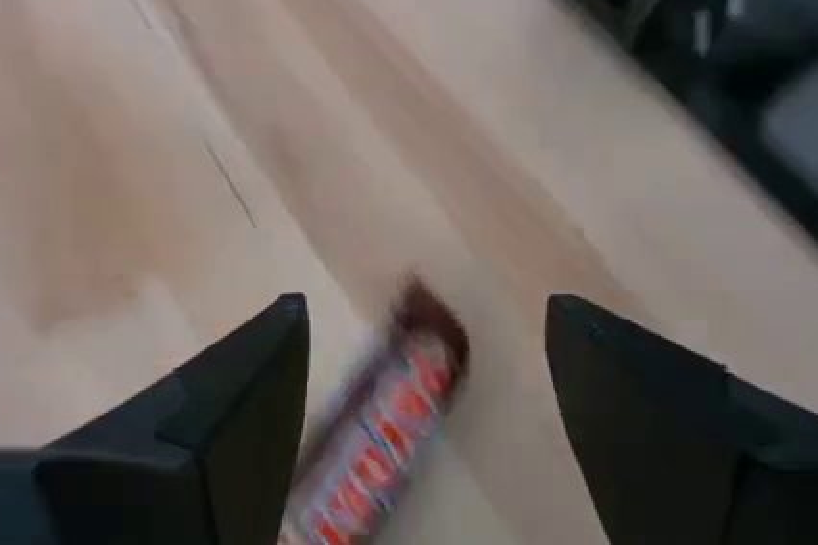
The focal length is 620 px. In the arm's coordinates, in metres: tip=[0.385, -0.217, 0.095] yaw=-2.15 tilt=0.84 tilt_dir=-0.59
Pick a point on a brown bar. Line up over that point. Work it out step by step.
Brown bar: at (384, 432)
Where the gripper would land: (408, 397)
Offset right in the picture ≈ -0.006 m
Offset up in the picture ≈ -0.009 m
Picture right, in the arm's axes = (cos(yaw), sin(yaw)) = (cos(-2.15), sin(-2.15)) = (-0.547, -0.837)
Picture up, in the arm's axes = (-sin(yaw), cos(yaw)) = (0.837, -0.547)
Move = offset right × picture right + offset up × picture up = -0.006 × (-0.547, -0.837) + (-0.009) × (0.837, -0.547) = (-0.004, 0.010) m
Target = tip + move = (0.385, -0.217) + (-0.004, 0.010) = (0.381, -0.207) m
Distance to move = √((-0.004)² + 0.010²) = 0.011 m
Lined up before the move (within 0.02 m)? 0.011 < 0.02, so yes
